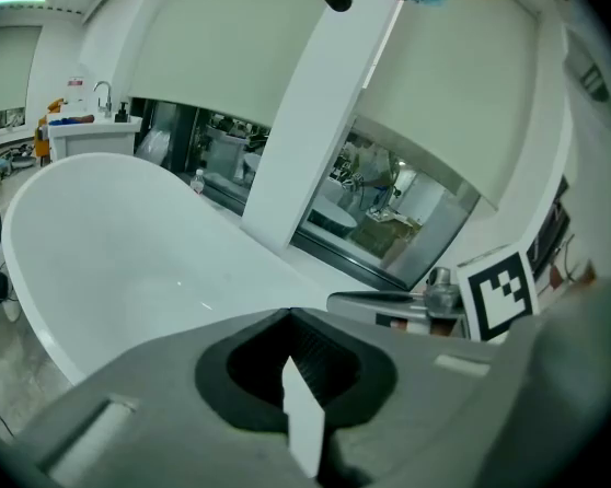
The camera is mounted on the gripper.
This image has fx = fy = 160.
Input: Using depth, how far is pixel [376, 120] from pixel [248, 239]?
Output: 26.6 in
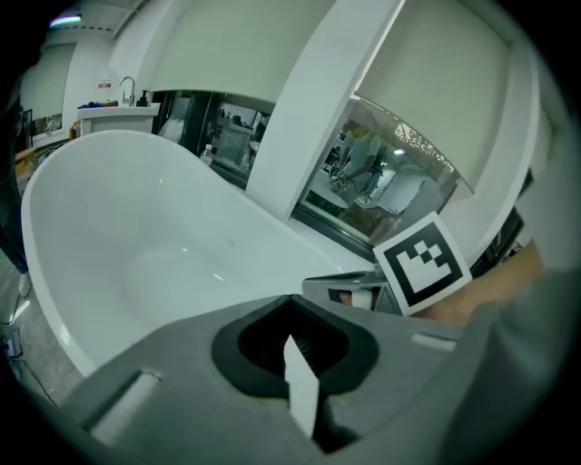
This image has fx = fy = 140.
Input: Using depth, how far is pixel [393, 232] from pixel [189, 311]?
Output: 53.0 in
